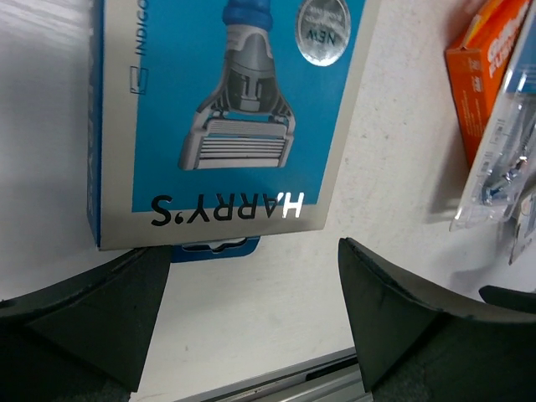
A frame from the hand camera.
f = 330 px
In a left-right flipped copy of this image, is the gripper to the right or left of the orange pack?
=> Right.
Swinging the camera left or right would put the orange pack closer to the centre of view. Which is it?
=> Right.
